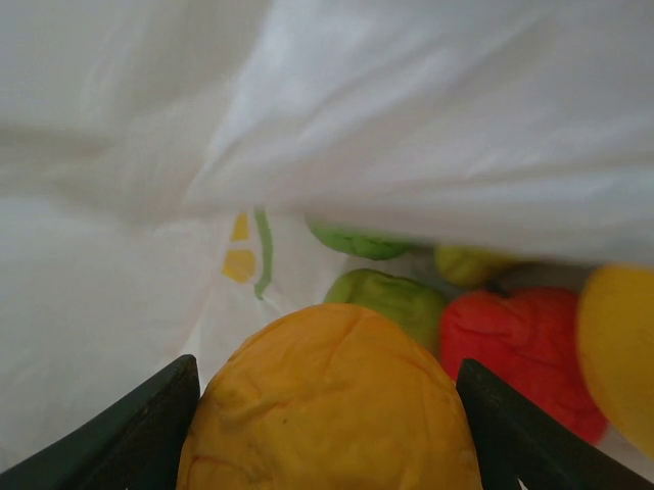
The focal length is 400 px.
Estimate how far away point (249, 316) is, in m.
0.332
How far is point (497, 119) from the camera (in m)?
0.196
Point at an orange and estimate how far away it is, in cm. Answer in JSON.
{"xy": [332, 403], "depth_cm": 7.5}
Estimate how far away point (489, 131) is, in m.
0.198
